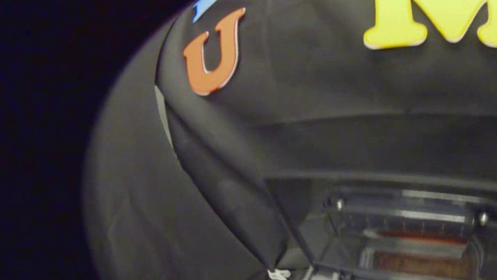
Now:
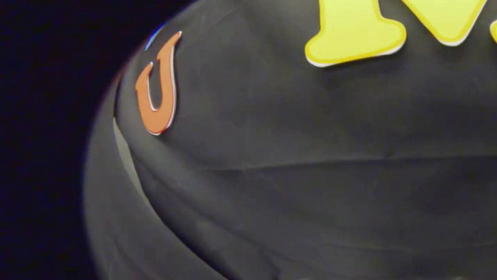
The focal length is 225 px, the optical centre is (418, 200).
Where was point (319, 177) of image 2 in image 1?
[353, 127]
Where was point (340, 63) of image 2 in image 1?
[386, 48]
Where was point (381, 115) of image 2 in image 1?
[406, 83]
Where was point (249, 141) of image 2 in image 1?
[299, 98]
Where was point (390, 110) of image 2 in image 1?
[413, 80]
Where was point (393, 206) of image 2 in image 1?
[407, 152]
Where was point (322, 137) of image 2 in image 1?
[362, 96]
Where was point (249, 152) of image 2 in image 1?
[296, 107]
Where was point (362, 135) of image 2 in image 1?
[391, 96]
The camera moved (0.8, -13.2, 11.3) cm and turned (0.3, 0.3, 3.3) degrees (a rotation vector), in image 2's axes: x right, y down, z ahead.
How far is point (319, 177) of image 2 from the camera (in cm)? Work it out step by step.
Same point in image 1: (353, 127)
Lens distortion: too large to triangulate
Depth by eye ≈ 35.5 cm
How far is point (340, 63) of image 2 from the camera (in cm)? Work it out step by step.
Same point in image 1: (386, 48)
Lens distortion: too large to triangulate
Depth by eye ≈ 21.7 cm
